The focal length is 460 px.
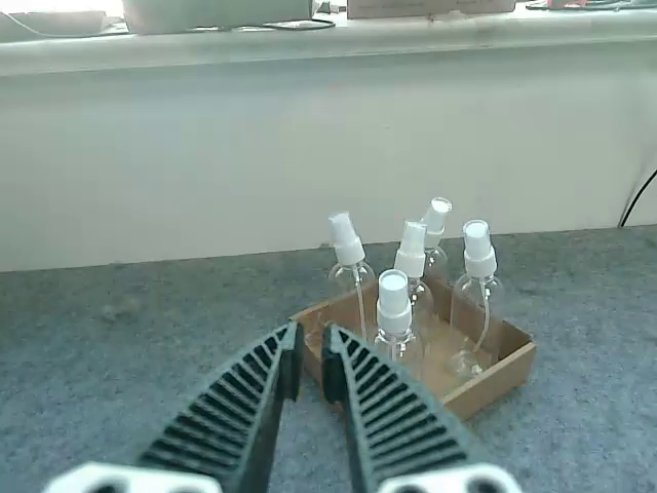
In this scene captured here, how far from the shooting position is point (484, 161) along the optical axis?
0.557 meters

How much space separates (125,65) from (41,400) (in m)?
0.324

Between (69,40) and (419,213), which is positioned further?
(419,213)

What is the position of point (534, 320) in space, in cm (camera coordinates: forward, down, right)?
(46.1, 7.3, 19.3)

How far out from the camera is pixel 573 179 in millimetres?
576

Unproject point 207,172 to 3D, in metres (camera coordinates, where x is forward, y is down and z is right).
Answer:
(0.544, -0.088, -0.155)

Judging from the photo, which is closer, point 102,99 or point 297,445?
point 297,445

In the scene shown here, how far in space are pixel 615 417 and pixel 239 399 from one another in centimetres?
36.7

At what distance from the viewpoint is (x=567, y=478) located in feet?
1.047

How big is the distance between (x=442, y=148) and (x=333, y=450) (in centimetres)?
35.7

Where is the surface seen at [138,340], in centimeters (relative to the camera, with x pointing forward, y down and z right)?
(46.6, 9.4, -20.2)

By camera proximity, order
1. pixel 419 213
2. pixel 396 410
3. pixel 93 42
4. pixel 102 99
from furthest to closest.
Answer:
pixel 419 213 > pixel 102 99 > pixel 93 42 > pixel 396 410

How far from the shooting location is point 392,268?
54.9cm

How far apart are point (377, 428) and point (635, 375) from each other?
0.399 meters

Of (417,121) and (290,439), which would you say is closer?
(290,439)

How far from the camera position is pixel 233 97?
50.4 centimetres

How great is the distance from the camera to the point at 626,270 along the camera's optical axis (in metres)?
0.526

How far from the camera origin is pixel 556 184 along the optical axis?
578 mm

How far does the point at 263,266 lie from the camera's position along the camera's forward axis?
0.569 metres

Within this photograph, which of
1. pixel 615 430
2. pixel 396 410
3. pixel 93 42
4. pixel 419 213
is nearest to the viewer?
pixel 396 410

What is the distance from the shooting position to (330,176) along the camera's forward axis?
556mm

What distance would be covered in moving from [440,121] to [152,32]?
1.030 feet
